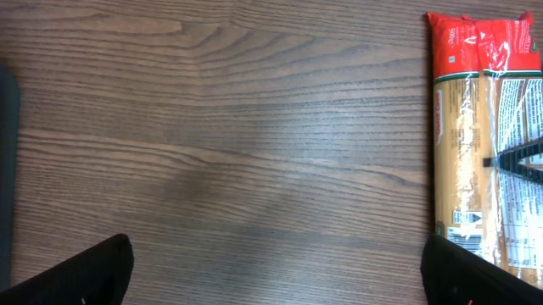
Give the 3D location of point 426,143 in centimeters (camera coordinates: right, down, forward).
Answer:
(15.1, -1.0, 27.0)

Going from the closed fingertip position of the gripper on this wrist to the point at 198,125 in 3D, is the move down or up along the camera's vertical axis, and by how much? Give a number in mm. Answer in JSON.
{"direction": "up", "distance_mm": 61}

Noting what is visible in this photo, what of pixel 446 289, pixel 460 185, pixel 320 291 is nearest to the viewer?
pixel 446 289

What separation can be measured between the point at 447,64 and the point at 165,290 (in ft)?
1.133

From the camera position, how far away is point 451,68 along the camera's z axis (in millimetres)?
250

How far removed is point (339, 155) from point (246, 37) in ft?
0.487

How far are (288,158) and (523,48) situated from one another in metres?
0.239

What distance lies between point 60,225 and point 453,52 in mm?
413

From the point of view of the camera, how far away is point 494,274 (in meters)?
0.068

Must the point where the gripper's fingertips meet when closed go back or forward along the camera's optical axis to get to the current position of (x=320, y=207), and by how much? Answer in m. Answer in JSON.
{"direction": "forward", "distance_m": 0.175}

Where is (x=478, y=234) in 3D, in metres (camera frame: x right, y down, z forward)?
(0.184, 0.072, 0.244)

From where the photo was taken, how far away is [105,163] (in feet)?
0.894

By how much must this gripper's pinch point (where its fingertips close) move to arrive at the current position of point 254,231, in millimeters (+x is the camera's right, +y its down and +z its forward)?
(-18, 43, 175)

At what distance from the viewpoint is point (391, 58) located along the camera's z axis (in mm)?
271

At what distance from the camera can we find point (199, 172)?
272 mm

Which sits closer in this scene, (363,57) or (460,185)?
(460,185)

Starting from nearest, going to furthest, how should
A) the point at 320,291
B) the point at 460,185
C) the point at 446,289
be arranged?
the point at 446,289, the point at 460,185, the point at 320,291

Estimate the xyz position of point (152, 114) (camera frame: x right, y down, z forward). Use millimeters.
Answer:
(-120, -39, 272)

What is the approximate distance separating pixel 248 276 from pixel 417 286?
0.212m

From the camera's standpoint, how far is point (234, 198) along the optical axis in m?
0.271

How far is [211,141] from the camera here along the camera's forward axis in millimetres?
272

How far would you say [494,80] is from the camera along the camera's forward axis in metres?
0.247

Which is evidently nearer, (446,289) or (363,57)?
(446,289)

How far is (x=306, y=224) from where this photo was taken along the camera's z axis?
0.887 feet

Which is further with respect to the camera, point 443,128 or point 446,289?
point 443,128

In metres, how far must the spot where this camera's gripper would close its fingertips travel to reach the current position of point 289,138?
0.183

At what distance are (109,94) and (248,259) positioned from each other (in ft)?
0.705
